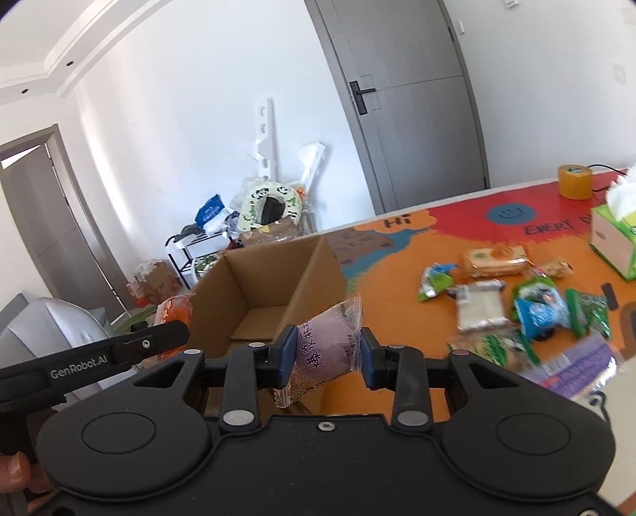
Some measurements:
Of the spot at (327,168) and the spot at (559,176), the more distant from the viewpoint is the spot at (327,168).
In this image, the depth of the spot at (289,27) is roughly 143 centimetres.
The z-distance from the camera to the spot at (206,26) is 142 centimetres.
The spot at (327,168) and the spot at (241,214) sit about 63 centimetres from each other.
